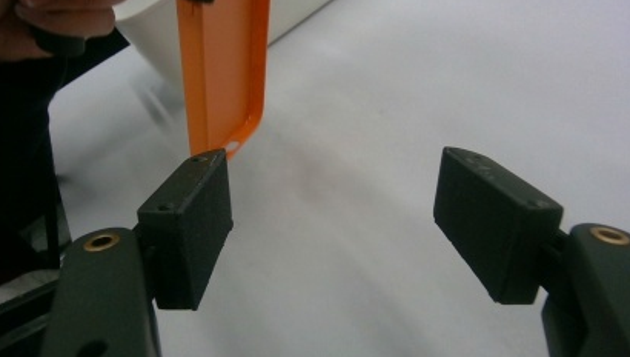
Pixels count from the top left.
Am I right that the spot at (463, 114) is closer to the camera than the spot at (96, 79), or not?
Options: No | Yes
Yes
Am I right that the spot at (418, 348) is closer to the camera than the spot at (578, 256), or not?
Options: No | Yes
No
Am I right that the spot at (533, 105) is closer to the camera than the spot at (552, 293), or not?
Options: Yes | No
No
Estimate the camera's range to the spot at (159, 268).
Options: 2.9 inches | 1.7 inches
2.9 inches
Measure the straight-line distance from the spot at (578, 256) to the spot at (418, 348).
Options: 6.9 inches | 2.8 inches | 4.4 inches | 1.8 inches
4.4 inches
